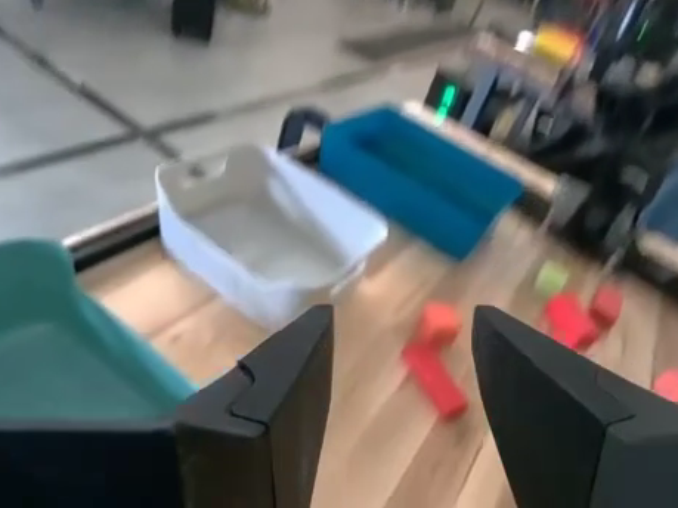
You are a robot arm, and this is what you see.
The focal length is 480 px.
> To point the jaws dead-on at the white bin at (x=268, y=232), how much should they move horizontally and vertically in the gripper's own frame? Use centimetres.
left: 12.1 cm, down: 10.9 cm
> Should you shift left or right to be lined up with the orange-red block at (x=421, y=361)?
right
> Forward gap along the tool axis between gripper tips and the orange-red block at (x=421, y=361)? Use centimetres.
28.7 cm
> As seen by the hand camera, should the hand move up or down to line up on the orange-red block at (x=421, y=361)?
down
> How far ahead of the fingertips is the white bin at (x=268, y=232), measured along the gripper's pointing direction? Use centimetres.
40.2 cm
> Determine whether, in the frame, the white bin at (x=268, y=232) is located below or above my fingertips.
above
